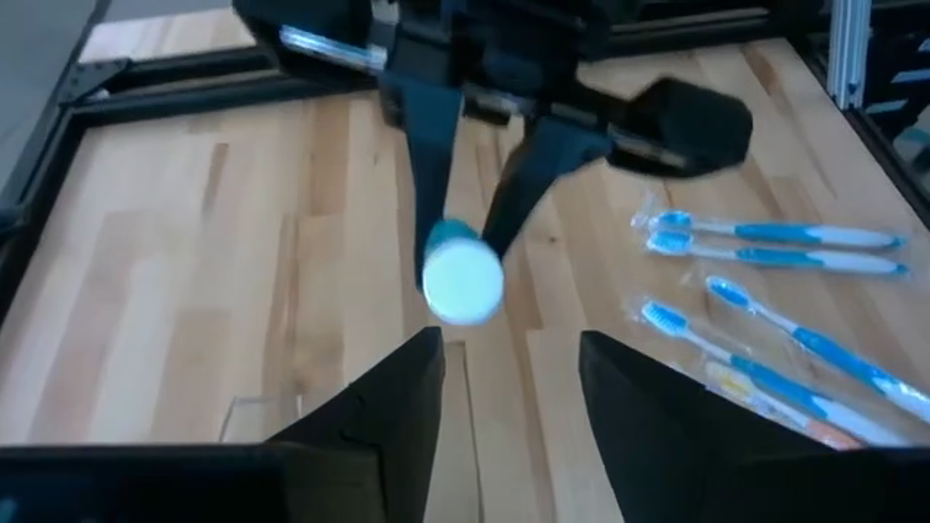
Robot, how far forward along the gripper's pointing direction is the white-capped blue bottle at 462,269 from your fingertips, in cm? 2.7 cm
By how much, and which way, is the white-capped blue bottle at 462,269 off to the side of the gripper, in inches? left: 0.5 in
